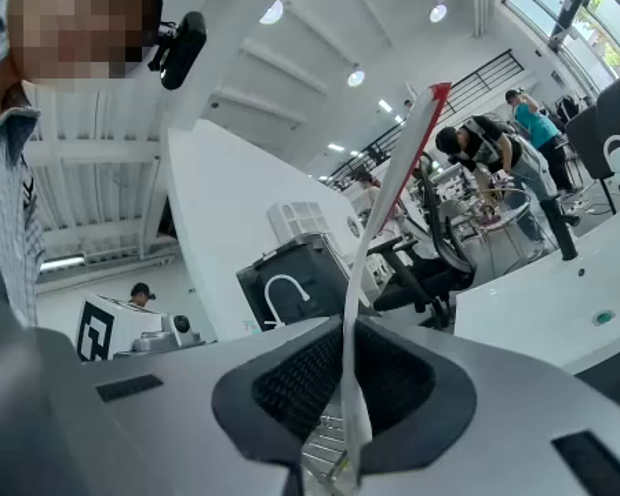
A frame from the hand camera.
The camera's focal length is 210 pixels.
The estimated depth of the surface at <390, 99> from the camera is 14.9 ft.
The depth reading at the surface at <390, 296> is 3.4 ft.
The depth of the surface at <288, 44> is 11.2 ft.
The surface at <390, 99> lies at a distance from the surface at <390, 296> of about 19.1 ft.
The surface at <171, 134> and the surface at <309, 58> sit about 14.5 ft from each other.
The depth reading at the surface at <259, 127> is 17.1 ft.
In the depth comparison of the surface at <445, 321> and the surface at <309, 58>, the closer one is the surface at <445, 321>.
